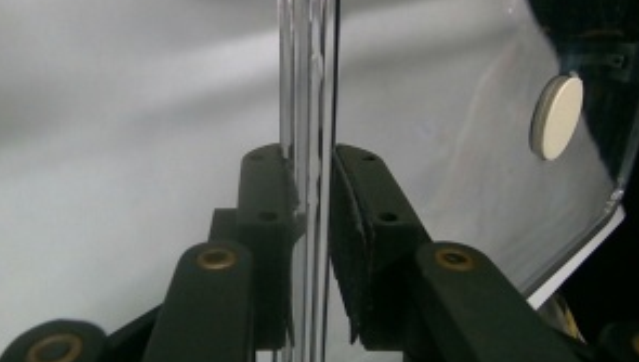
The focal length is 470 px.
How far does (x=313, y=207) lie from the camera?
8.9cm

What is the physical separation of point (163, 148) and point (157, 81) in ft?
0.081

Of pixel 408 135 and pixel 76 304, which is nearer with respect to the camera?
pixel 76 304

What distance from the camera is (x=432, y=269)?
0.217 feet

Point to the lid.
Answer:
[304, 59]

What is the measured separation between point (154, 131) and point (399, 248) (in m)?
0.116

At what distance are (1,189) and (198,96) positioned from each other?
0.074 metres

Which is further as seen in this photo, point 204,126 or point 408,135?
point 408,135

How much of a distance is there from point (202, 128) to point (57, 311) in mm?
79

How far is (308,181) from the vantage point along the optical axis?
90 mm

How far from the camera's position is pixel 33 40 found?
13.8 centimetres

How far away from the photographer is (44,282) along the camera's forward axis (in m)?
0.129

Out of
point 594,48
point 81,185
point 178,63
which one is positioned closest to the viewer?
point 81,185

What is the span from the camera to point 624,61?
0.294 metres

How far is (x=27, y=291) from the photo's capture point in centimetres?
12.5

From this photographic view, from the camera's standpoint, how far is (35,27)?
0.139 meters

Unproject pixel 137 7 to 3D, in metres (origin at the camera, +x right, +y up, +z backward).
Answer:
(-0.067, 0.064, -0.162)

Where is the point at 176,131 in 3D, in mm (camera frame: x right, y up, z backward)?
(-52, 18, -166)
